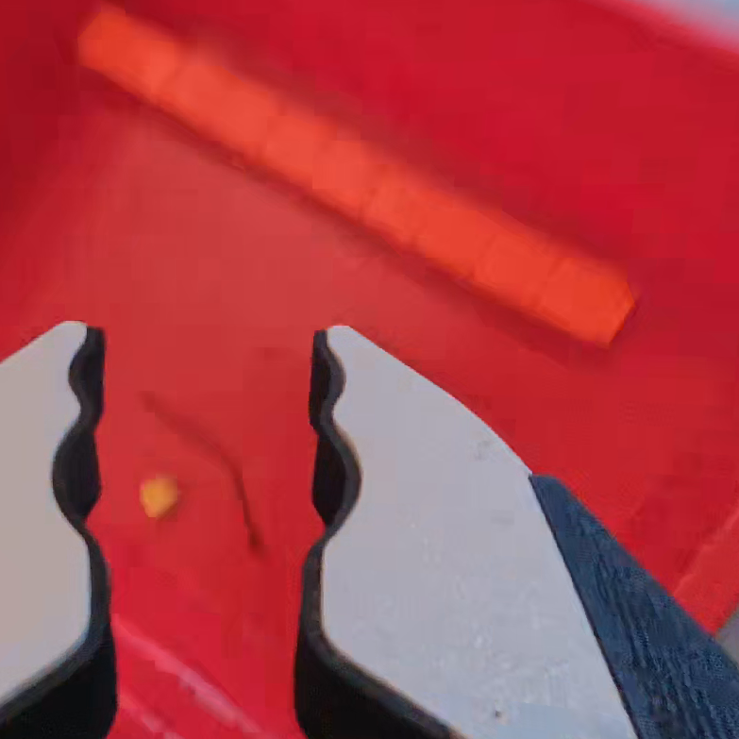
[request] Which is closer to the camera if you compare the spot at pixel (365,735) and the small yellow-orange scrap at (158,495)?
(A) the spot at pixel (365,735) (B) the small yellow-orange scrap at (158,495)
[reply] (A) the spot at pixel (365,735)
[request] What's the depth to the spot at pixel (303,291)?
(A) 17 centimetres (B) 27 centimetres
[reply] (B) 27 centimetres
[request] I want the one farther from the camera, the orange bar at (354,173) or the spot at pixel (124,713).
(A) the spot at pixel (124,713) (B) the orange bar at (354,173)
[reply] (B) the orange bar at (354,173)
[request] Let me know the depth of the spot at pixel (291,187).
(A) 28 centimetres (B) 6 centimetres (C) 16 centimetres (D) 10 centimetres
[reply] (A) 28 centimetres
